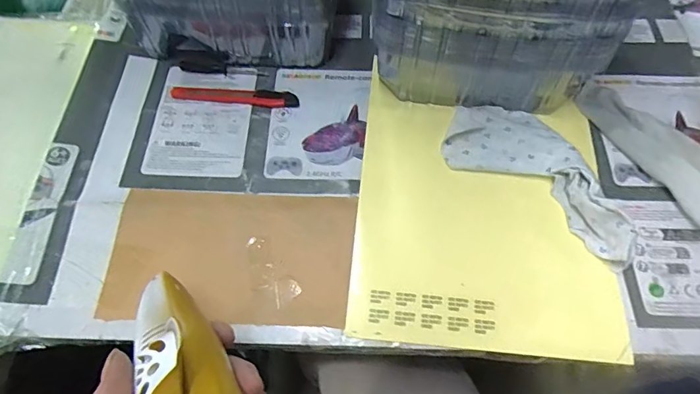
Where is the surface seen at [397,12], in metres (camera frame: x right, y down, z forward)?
(0.037, -0.146, 0.374)

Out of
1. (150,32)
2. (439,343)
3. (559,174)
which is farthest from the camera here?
(150,32)

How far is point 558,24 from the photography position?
1.170ft

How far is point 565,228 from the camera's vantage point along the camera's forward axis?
39.3cm

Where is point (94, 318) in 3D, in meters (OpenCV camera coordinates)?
(-0.195, 0.093, 0.363)

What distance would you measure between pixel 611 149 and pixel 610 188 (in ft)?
0.126

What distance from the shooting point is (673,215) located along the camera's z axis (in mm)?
401

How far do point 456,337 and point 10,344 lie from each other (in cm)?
33.2

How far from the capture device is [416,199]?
1.336ft

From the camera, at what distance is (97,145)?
42.8 cm

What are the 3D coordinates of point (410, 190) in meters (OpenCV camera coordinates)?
(0.052, -0.005, 0.412)

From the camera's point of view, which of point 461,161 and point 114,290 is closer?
point 114,290

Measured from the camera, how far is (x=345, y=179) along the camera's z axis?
422 millimetres

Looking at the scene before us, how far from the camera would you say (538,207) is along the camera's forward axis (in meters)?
0.403

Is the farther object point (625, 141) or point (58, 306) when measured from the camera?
point (625, 141)

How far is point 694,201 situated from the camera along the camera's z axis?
39.7 centimetres

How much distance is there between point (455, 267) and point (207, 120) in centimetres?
26.7

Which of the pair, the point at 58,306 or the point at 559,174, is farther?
the point at 559,174

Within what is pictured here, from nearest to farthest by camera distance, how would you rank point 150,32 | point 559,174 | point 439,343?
point 439,343 < point 559,174 < point 150,32

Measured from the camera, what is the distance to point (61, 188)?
0.416m

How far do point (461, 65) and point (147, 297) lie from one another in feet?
0.984

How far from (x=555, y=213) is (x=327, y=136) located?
0.693 ft

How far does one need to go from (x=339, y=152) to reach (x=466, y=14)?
0.158m
